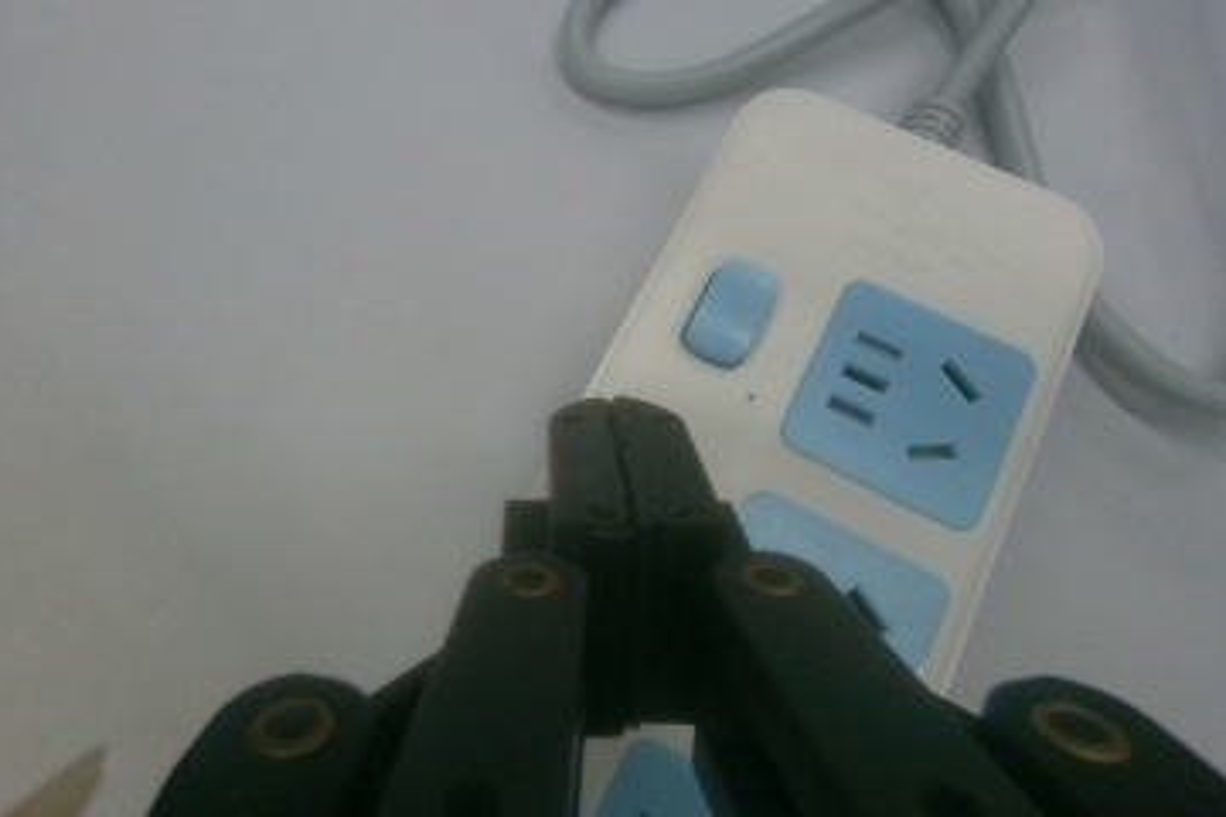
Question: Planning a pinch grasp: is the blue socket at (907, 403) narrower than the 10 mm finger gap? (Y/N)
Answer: N

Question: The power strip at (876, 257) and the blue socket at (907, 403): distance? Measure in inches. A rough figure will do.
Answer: 1 in

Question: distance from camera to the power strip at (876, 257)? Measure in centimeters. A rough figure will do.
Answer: 13 cm

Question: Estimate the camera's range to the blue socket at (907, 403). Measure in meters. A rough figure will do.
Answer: 0.12 m

